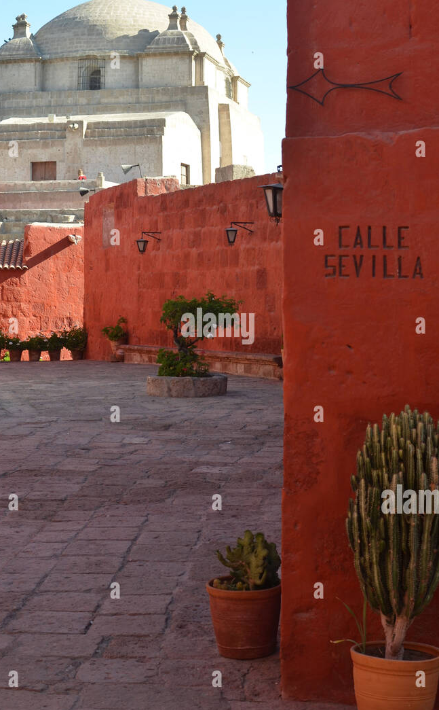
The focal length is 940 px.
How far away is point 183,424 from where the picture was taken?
31.8 ft

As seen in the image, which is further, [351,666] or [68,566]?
[68,566]

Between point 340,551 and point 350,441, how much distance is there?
1.32 ft

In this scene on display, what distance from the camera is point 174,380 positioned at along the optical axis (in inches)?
489

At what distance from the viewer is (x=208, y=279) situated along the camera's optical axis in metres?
16.5

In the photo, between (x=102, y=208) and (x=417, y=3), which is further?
(x=102, y=208)

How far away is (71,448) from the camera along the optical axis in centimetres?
835

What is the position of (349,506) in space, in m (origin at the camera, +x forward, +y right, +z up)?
(3.21, 0.45, -0.52)

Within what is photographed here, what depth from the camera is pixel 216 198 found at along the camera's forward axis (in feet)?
53.4

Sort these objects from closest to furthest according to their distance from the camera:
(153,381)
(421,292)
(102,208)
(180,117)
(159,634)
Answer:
(421,292) → (159,634) → (153,381) → (102,208) → (180,117)

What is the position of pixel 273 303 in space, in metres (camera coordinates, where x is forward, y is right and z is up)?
(14.68, 0.85, 0.81)

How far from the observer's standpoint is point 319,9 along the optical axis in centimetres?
359

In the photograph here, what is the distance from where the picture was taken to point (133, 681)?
11.8 ft

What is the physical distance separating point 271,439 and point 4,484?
2667mm

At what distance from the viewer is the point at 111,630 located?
412 cm

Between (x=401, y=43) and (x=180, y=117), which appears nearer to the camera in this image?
(x=401, y=43)

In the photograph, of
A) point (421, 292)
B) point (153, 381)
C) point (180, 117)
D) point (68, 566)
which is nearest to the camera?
point (421, 292)

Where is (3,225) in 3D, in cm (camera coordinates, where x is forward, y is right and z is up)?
(2972, -685, 411)

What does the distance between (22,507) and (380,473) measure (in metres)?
3.70

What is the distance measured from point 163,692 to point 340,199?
1946 millimetres

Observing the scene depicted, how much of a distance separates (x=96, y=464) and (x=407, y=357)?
4.57 metres

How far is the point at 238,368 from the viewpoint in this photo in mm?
15625

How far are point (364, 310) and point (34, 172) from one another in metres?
39.3
